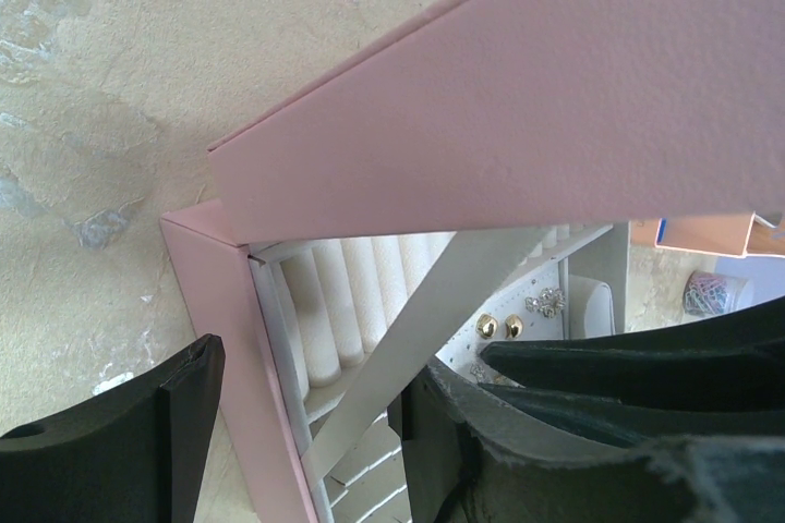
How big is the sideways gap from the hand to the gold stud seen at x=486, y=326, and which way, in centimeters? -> right by 7.7 centimeters
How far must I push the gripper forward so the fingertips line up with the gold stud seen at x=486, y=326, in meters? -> 0.043 meters
